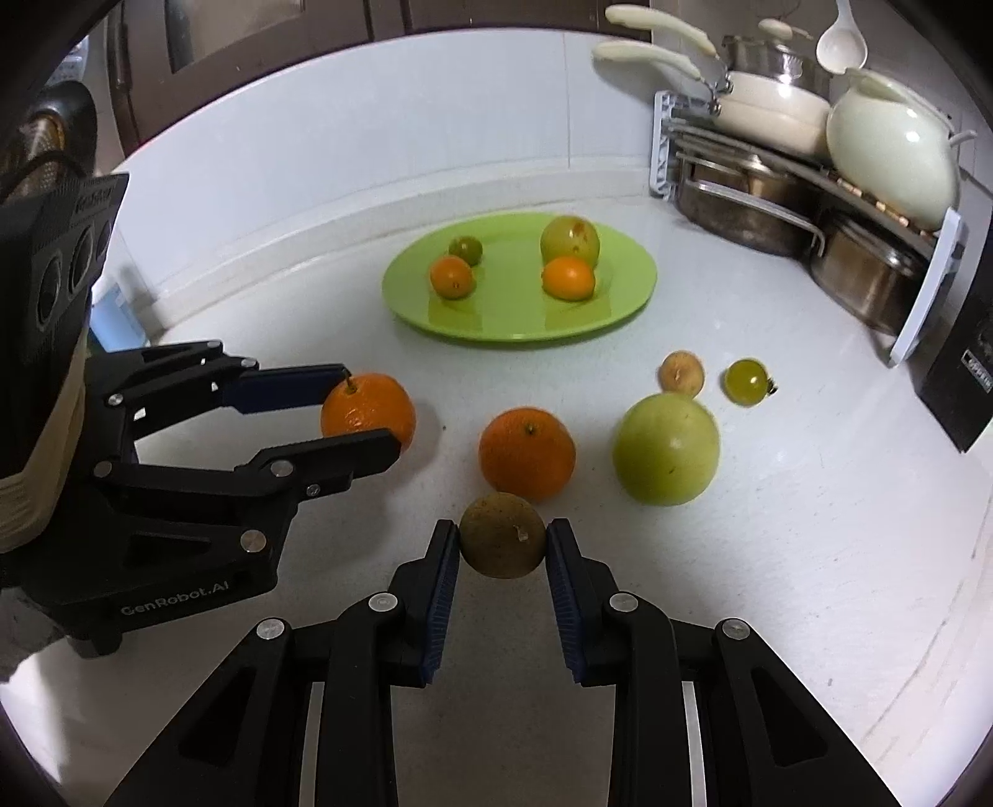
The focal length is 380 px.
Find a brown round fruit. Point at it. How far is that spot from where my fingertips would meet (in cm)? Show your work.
Where the fingertips would meet: at (505, 532), depth ≈ 12.9 cm
Brown round fruit: at (501, 527), depth ≈ 10.9 cm
Ahead = object depth - fingertip depth = 10.9 - 12.9 = -2.0 cm
Right of the fingertips ≈ -0.1 cm
Down from the fingertips ≈ -0.7 cm
Total distance = √(ahead² + right² + down²) = √((-2.0)² + (-0.1)² + (-0.7)²) = 2.1 cm
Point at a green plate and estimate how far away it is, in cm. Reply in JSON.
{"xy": [508, 306], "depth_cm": 26.4}
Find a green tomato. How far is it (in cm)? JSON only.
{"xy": [667, 449], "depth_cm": 13.9}
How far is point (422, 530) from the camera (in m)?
0.166
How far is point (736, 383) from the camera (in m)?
0.189
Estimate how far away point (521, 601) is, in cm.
14.2
